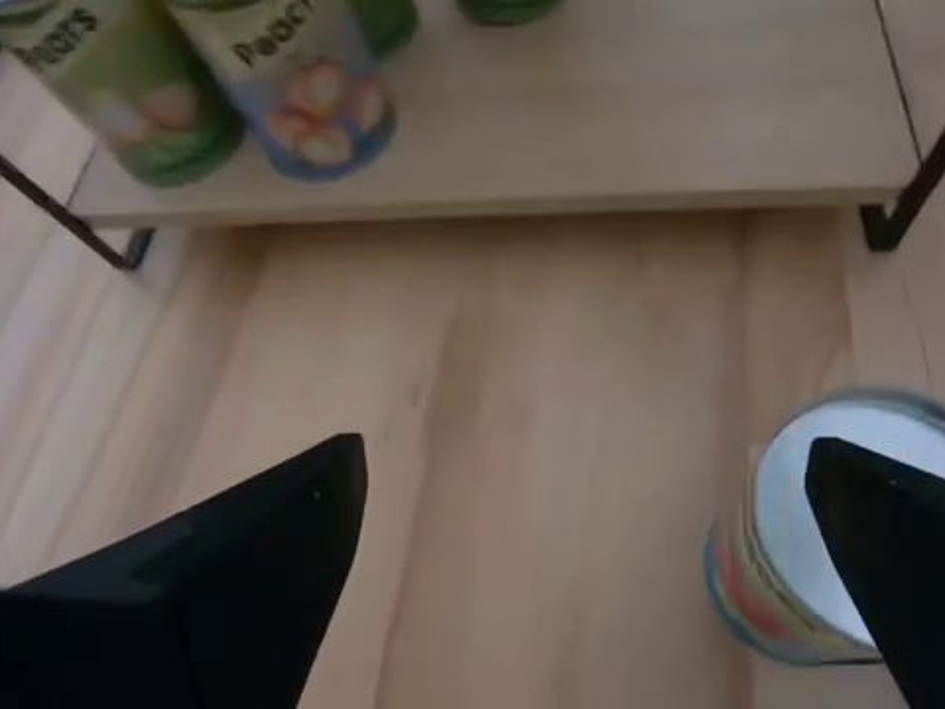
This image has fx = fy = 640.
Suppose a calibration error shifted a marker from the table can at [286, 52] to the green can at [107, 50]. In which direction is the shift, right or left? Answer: Left
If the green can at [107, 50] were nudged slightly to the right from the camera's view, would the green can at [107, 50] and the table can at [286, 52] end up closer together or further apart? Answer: Closer together
